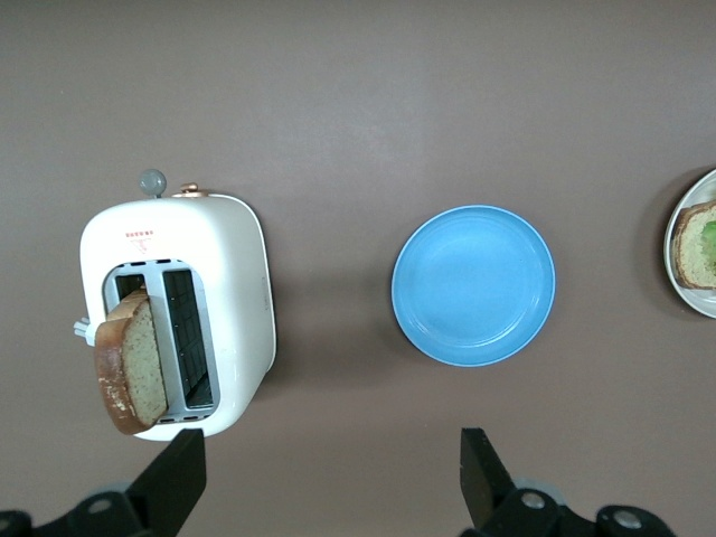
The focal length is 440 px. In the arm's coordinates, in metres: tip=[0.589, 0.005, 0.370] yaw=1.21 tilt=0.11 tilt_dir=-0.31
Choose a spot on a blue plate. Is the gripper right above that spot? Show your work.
Blue plate: pixel (473, 284)
Spot straight below the gripper: (351, 262)
Offset right in the image: about 0.152 m
Offset up in the image: about -0.031 m
Image right, in the arm's axes = (cos(yaw), sin(yaw)) = (cos(1.21), sin(1.21)) = (0.353, 0.936)
Image up, in the arm's axes = (-sin(yaw), cos(yaw)) = (-0.936, 0.353)
Move = offset right * image right + offset up * image up = 0.152 * (0.353, 0.936) + (-0.031) * (-0.936, 0.353) = (0.083, 0.131) m
Target = tip + move = (0.589, 0.005) + (0.083, 0.131) = (0.672, 0.136) m
Length of the move = sqrt(0.083^2 + 0.131^2) = 0.155 m
Lined up (within 0.02 m)? 0.155 >= 0.02, so no
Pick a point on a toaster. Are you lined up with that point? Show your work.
Toaster: pixel (235, 280)
Spot straight below the gripper: (351, 262)
Offset right in the image: about -0.102 m
Offset up in the image: about 0.012 m, ignoring height (the point only appears below the landing spot because of the viewpoint)
Image right, in the arm's axes = (cos(yaw), sin(yaw)) = (cos(1.21), sin(1.21)) = (0.353, 0.936)
Image up, in the arm's axes = (-sin(yaw), cos(yaw)) = (-0.936, 0.353)
Move = offset right * image right + offset up * image up = -0.102 * (0.353, 0.936) + 0.012 * (-0.936, 0.353) = (-0.047, -0.091) m
Target = tip + move = (0.589, 0.005) + (-0.047, -0.091) = (0.542, -0.086) m
Length of the move = sqrt((-0.047)^2 + (-0.091)^2) = 0.102 m
Lined up (within 0.02 m)? 0.102 >= 0.02, so no
